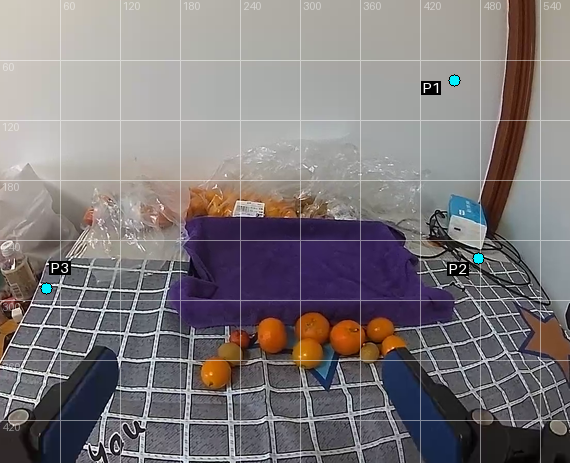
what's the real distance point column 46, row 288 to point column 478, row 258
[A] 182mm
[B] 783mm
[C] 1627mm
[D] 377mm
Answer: B
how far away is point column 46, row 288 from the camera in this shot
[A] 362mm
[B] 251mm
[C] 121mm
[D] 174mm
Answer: A
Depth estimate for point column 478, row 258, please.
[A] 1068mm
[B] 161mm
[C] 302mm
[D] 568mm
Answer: D
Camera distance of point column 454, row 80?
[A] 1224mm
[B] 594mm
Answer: B
